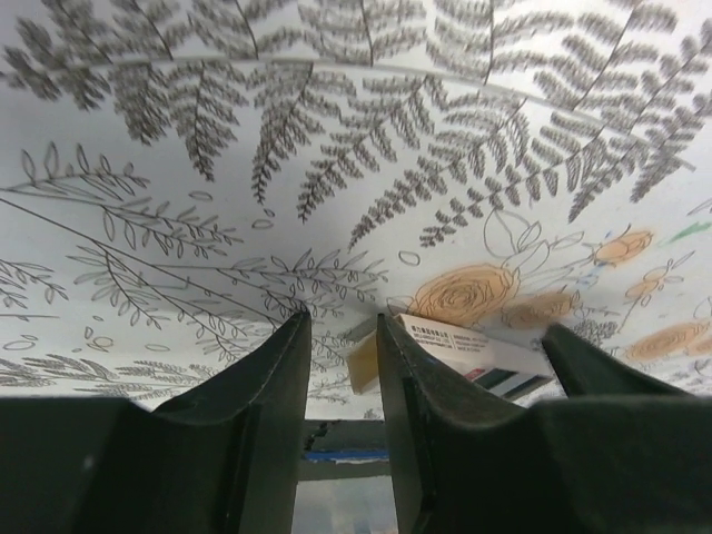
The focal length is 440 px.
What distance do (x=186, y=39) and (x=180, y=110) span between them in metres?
0.014

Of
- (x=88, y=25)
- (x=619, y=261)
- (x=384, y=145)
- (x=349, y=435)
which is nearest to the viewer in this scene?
(x=88, y=25)

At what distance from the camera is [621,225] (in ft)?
0.448

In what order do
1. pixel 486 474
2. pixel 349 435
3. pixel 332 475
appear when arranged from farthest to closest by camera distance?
pixel 332 475 → pixel 349 435 → pixel 486 474

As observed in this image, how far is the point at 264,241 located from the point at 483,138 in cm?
6.0

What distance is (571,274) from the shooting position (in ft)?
0.510

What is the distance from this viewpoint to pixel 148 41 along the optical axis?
2.86 inches

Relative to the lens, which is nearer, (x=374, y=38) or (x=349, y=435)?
(x=374, y=38)

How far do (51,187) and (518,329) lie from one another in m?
0.169

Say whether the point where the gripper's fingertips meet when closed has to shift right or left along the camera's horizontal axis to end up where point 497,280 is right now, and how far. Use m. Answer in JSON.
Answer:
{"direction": "right", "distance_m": 0.053}

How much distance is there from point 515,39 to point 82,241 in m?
0.106

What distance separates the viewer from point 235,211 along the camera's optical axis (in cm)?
10.6

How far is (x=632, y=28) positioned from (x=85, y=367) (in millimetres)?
181

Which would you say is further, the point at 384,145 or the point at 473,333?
the point at 473,333

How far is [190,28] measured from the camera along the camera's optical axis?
72mm

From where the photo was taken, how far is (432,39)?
0.080m

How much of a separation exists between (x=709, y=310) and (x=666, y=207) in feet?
0.353

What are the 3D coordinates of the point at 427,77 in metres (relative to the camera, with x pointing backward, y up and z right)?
(-0.086, 0.038, 0.016)

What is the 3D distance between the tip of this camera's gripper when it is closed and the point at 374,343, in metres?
0.019

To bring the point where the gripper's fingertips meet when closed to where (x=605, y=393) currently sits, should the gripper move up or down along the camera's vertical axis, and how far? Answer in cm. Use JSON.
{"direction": "down", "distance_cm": 2.2}

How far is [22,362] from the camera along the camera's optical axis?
0.141 metres

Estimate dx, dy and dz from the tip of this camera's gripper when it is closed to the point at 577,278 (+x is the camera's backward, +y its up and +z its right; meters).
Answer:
(-0.009, 0.015, 0.086)

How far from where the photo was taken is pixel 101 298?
0.123 meters

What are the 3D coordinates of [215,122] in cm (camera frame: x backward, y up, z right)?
(-8.6, 2.9, -2.6)

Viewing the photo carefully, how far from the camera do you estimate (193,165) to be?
0.306 ft

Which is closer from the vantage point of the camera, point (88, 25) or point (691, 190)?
point (88, 25)

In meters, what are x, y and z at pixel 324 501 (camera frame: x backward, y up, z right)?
(-0.420, -0.223, -0.022)
